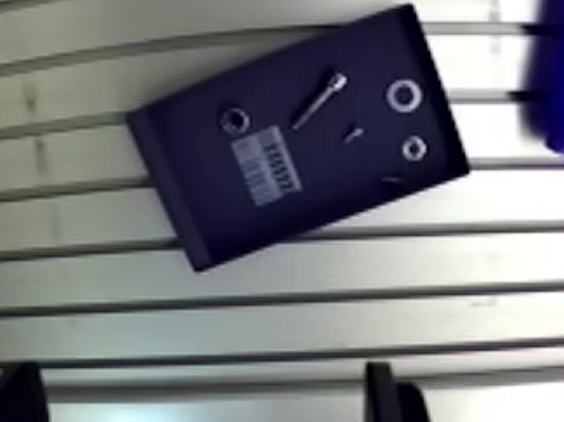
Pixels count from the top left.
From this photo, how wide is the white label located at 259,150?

Just about 36 millimetres.

